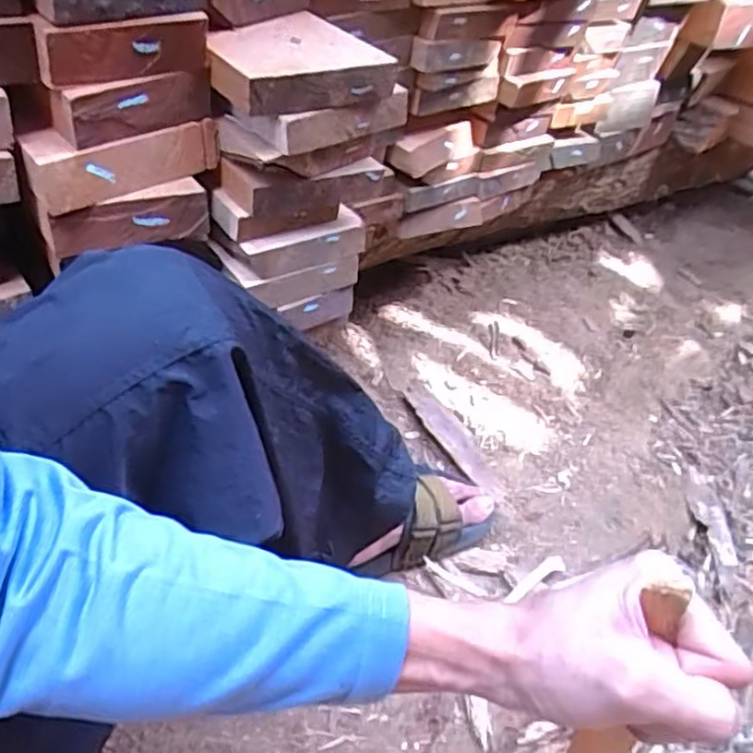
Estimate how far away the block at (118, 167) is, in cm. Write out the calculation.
Endpoints: (26, 179), (216, 132)
True span ~ 15.5 cm
Span in pixels = sqrt((216 - 26)**2 + (179 - 132)**2) = 196 px
Focal length ~ 690 px
Depth = focal length * true span / span in pixels = 690 * 15.5 / 196 = 54.6 cm
